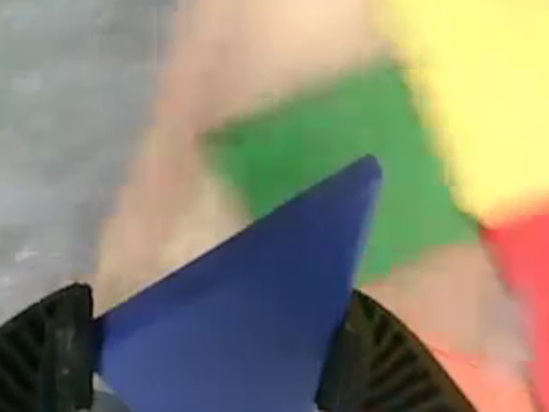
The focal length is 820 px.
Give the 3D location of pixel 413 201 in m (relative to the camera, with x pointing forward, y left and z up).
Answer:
(0.156, -0.026, 0.001)

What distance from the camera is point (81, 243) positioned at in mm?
161

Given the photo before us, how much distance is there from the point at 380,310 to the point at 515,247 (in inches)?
1.87

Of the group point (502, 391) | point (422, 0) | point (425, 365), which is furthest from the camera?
point (502, 391)

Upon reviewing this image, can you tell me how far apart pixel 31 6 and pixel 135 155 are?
3.2cm

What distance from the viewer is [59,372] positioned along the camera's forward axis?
109 millimetres

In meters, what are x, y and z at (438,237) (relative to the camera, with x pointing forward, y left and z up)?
(0.161, -0.031, -0.006)

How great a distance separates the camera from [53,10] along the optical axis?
138 millimetres

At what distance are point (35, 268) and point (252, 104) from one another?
0.06m

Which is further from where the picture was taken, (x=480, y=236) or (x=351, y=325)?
(x=480, y=236)

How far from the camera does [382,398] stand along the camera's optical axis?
0.11 meters

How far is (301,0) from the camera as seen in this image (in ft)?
0.46

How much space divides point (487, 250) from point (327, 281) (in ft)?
0.19

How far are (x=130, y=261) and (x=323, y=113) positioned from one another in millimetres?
46

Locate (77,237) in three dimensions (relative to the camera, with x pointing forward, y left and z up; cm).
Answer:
(16.0, 3.9, -0.6)

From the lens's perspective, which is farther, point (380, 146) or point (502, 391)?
point (502, 391)

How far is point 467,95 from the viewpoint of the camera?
0.486ft

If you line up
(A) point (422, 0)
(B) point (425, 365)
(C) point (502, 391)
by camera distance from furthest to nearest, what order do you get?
(C) point (502, 391) → (A) point (422, 0) → (B) point (425, 365)

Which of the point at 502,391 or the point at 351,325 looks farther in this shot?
the point at 502,391

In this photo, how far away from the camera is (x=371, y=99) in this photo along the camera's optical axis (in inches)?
5.74

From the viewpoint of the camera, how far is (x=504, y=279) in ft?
0.55

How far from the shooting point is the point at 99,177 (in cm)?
15.4

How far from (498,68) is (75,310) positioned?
0.08 meters
